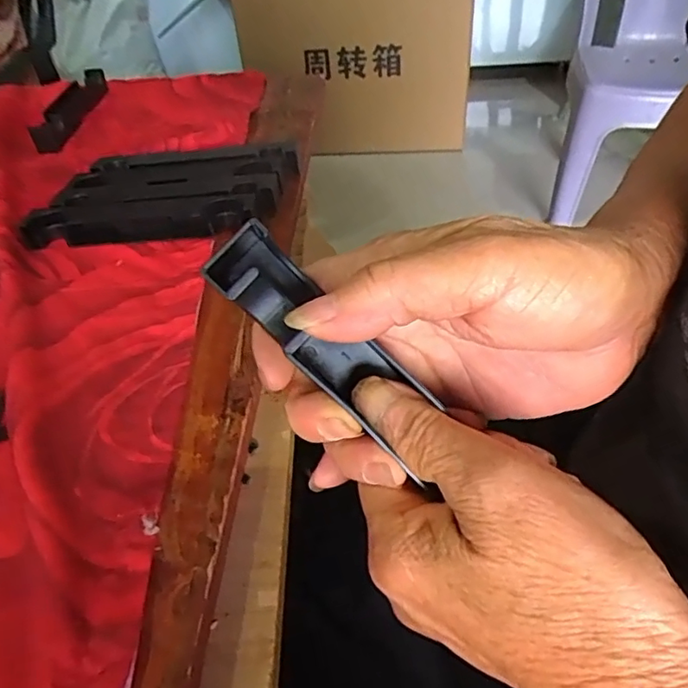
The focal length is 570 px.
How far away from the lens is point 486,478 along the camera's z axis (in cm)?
15.2

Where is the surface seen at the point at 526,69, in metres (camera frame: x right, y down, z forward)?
(0.596, -0.895, 1.848)

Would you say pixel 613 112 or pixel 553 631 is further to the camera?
pixel 613 112

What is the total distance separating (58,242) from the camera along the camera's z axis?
1.581 ft

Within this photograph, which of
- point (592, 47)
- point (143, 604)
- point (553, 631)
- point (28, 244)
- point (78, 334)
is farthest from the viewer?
point (592, 47)

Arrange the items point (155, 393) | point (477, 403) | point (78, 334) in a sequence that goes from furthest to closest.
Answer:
1. point (78, 334)
2. point (155, 393)
3. point (477, 403)

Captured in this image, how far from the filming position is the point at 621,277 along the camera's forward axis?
0.168m

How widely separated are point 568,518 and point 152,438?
24.3 cm

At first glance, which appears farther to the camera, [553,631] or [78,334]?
[78,334]

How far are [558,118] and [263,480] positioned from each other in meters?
1.678

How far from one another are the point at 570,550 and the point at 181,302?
327mm

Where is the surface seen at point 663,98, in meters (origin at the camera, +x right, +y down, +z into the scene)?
(0.613, -0.470, 1.087)

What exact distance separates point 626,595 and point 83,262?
1.465 feet

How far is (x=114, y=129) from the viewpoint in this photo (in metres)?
0.644

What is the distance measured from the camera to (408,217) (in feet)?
5.074

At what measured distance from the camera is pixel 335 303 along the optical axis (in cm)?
17.2

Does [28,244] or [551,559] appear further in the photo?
[28,244]

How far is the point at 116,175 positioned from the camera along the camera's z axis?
1.716 feet

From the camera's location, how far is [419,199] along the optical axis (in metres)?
1.551

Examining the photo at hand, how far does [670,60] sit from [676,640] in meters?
1.421

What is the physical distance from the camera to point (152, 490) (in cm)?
29.6

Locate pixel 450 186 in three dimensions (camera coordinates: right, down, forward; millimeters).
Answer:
(296, -438, 1573)

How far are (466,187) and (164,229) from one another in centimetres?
126.2
